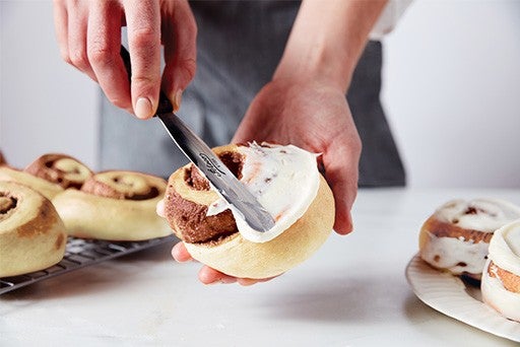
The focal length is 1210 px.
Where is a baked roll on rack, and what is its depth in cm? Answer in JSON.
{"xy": [114, 207], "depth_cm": 90.0}
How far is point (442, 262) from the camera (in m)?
0.835
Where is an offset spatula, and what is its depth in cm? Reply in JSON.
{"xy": [208, 163], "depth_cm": 77.2}
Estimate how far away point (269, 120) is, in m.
0.965
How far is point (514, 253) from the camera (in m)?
0.769
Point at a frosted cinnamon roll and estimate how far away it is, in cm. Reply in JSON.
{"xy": [274, 192], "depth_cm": 76.6}
